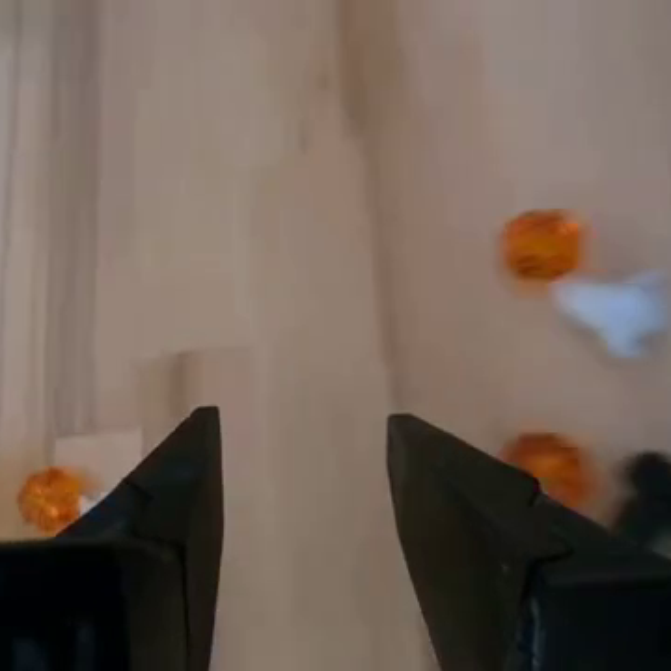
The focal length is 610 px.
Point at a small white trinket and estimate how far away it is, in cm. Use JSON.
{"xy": [621, 308], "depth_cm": 15.8}
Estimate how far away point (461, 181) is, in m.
0.19
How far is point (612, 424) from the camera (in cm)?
16.4
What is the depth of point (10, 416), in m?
0.25
